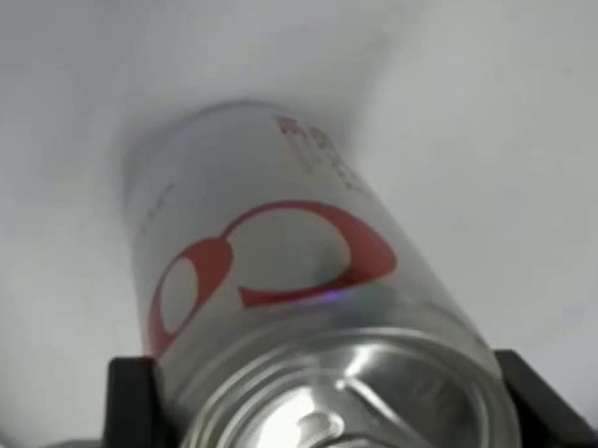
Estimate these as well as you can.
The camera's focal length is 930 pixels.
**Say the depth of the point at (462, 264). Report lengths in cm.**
Roughly 25.8 centimeters.

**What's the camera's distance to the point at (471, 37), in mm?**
Roughly 234 millimeters.

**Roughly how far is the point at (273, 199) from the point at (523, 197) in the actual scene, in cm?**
Roughly 10.2 centimeters.

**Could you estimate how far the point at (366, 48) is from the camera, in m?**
Roughly 0.228 meters.

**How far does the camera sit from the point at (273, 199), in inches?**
Roughly 6.8 inches.

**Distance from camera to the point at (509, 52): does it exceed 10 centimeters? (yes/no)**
Yes.

